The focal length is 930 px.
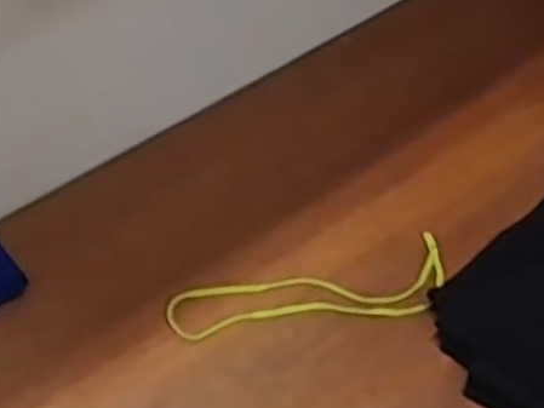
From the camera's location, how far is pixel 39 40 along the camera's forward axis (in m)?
1.027

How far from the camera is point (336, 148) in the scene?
1118 mm

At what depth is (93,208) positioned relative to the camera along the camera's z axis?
1073 millimetres

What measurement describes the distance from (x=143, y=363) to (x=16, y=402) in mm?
125

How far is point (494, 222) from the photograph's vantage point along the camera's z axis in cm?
107.6

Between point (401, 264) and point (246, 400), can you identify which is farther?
point (401, 264)

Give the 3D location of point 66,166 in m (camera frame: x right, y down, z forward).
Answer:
(-0.228, -0.043, 1.084)

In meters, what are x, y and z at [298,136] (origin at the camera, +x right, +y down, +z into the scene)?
(0.033, -0.081, 1.119)

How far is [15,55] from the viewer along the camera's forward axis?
40.33 inches

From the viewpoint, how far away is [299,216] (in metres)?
1.089

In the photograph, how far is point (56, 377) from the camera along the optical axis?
0.972m

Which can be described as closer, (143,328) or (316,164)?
(143,328)

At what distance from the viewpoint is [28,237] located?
41.86 inches

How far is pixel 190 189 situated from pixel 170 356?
0.659 ft

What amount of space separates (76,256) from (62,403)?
6.73 inches

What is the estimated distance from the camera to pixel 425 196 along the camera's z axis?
3.591 feet

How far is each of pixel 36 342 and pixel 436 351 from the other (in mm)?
413

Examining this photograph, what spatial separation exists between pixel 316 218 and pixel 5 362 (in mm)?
365

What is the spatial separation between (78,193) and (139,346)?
0.204 metres

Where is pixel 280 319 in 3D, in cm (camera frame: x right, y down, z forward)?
(1.1, 12.3, 100.7)
